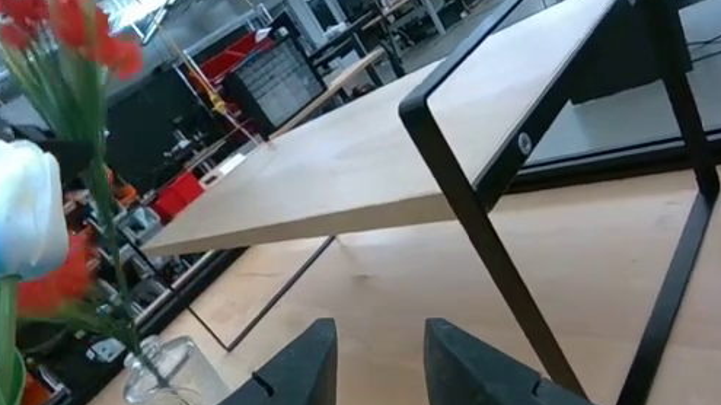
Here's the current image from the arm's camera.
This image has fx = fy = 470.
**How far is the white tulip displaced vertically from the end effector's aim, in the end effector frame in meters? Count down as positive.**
-0.014

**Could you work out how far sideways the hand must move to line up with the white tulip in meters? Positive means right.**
-0.111

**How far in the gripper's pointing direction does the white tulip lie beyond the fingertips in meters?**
0.042

